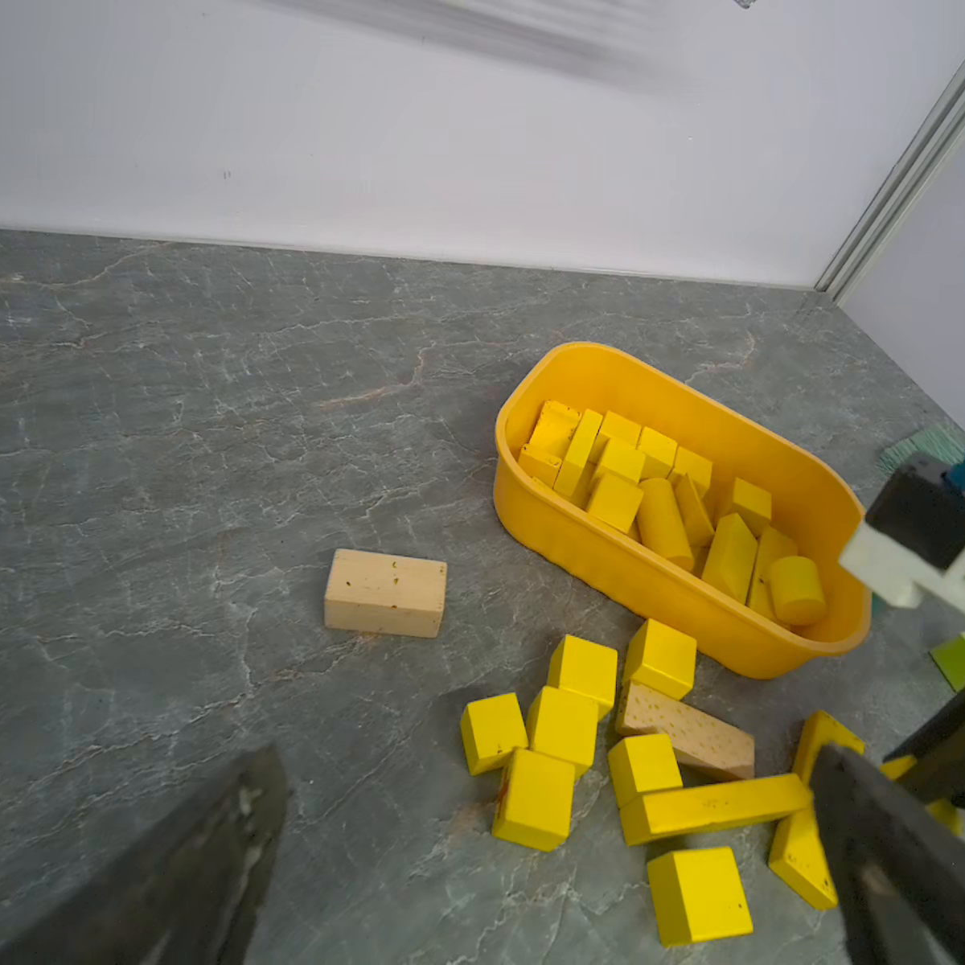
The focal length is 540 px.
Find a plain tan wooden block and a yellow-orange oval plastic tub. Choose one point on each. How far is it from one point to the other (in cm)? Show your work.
Plain tan wooden block: pixel (383, 594), depth ≈ 27.9 cm
Yellow-orange oval plastic tub: pixel (593, 376), depth ≈ 42.0 cm
Gap in the image plane ≈ 17.8 cm
Depth gap = 42.0 - 27.9 = 14.1 cm
Distance = √(gap in the image plane² + depth gap²) = √(17.8² + 14.1²) = 22.7 cm
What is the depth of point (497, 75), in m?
0.487
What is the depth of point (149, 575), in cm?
28.4
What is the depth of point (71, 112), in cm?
40.1
